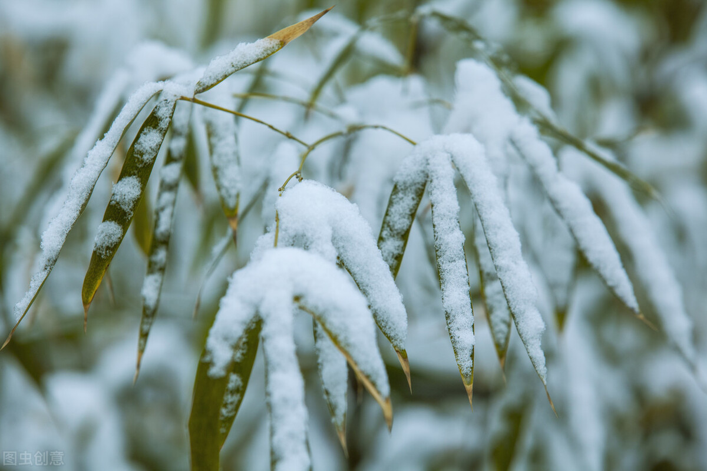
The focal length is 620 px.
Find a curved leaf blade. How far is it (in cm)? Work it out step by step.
Location: (126, 196)
Edge pixels: (85, 321), (166, 99)
Size in the image = sqrt((166 - 85)^2 + (321 - 99)^2) = 236 px
Physical size ≈ 9.0 cm
Depth = focal length * physical size / size in the image = 620 * 9.0 / 236 = 23.6 cm
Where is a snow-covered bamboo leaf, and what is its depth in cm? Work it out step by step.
Location: (162, 224)
Edge pixels: (135, 376), (186, 103)
Size in the image = sqrt((186 - 135)^2 + (376 - 103)^2) = 278 px
Physical size ≈ 12.1 cm
Depth = focal length * physical size / size in the image = 620 * 12.1 / 278 = 27.0 cm
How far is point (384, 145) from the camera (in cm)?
33.6
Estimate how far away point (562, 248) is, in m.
0.357
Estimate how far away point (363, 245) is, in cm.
21.8
